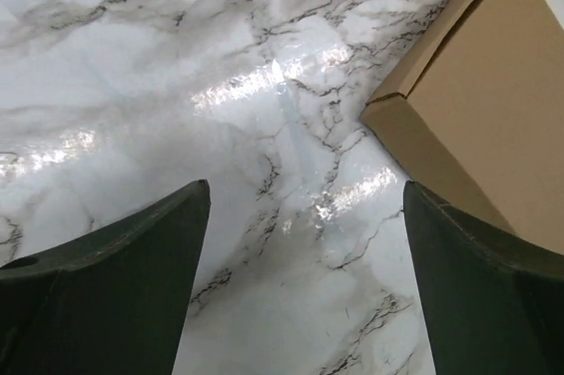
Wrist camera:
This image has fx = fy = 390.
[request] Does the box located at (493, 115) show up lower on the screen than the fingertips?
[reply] No.
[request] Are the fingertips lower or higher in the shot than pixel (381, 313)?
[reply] The fingertips are higher in the shot.
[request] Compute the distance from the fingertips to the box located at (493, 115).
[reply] I estimate 12 cm.
